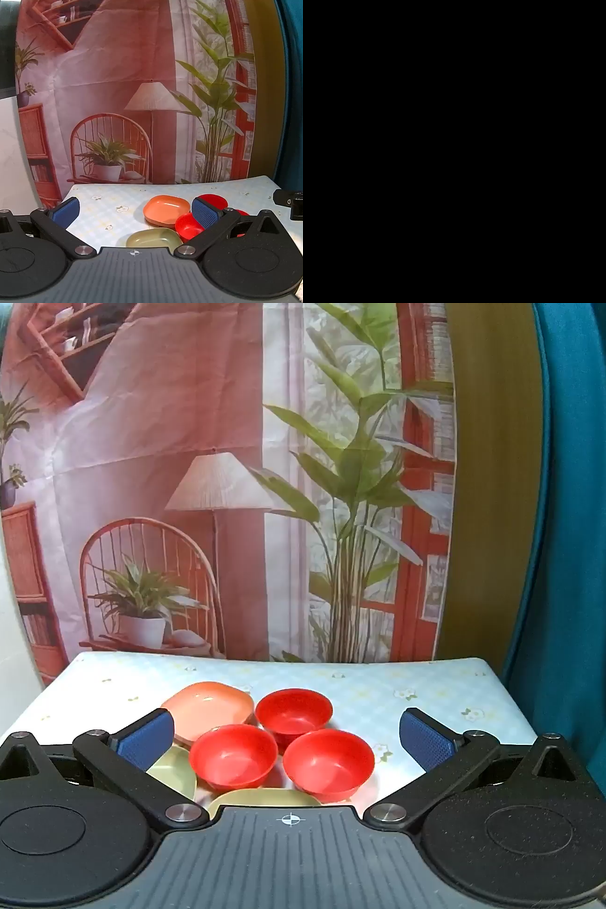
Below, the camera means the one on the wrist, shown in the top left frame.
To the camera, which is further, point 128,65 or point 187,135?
point 187,135

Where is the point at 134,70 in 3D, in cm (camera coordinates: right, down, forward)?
(-6.8, -35.1, 69.8)

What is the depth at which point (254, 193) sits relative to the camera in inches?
25.80

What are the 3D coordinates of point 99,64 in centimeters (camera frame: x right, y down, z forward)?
(-22.7, -39.8, 69.1)

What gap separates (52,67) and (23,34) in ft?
1.116

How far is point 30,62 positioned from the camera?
673 millimetres

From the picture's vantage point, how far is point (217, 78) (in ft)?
2.261

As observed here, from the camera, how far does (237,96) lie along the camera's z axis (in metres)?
0.707

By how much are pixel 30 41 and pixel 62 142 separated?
62.5cm

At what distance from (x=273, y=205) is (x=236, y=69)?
60.4 cm

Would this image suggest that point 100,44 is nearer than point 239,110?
Yes

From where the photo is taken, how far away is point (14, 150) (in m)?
0.889

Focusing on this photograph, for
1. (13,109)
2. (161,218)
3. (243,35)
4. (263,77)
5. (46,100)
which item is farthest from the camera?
(13,109)

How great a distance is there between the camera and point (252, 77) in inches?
26.20

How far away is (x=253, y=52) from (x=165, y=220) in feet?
2.750

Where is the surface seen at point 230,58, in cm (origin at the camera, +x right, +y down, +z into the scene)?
(36.7, -41.8, 65.0)

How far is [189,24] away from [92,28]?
17.32 inches

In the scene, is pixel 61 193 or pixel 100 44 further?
pixel 61 193

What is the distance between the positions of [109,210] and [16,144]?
2.744 ft

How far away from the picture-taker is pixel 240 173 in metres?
0.821

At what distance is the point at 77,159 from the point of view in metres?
0.856

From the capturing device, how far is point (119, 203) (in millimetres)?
650

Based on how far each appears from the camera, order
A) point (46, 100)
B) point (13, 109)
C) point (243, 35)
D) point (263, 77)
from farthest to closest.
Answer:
point (13, 109), point (46, 100), point (263, 77), point (243, 35)
